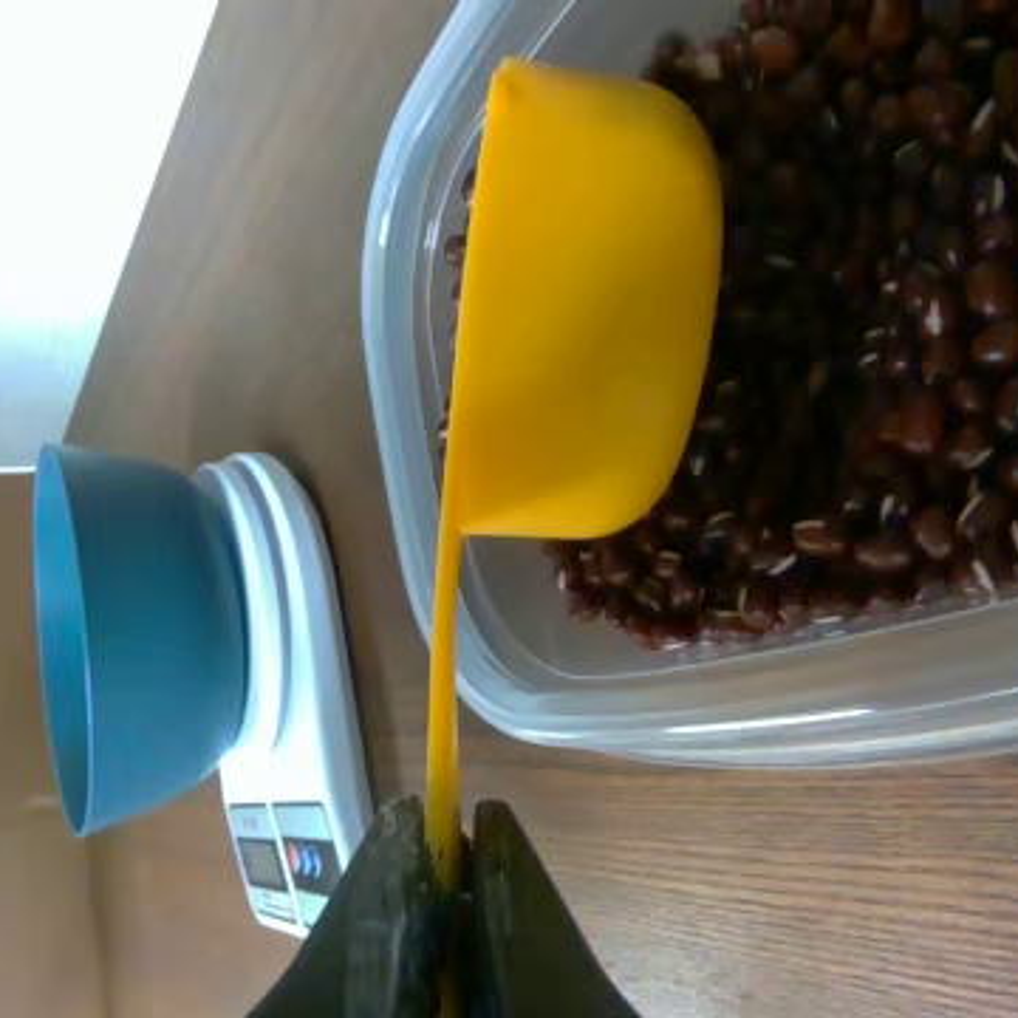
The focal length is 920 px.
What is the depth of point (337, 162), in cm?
37.4
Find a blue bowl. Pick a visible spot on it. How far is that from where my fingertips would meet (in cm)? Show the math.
Where the fingertips would meet: pixel (459, 845), depth ~ 9.5 cm
Blue bowl: pixel (139, 589), depth ~ 34.3 cm
Forward = object depth - fingertip depth = 34.3 - 9.5 = 24.8 cm
Right of the fingertips ~ -12.0 cm
Down from the fingertips ~ -0.4 cm
Total distance = sqrt(forward**2 + right**2 + down**2) = sqrt(24.8**2 + (-12.0)**2 + (-0.4)**2) = 27.6 cm
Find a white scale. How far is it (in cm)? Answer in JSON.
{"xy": [289, 773], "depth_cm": 38.4}
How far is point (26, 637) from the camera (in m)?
1.12
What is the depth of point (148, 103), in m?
0.58
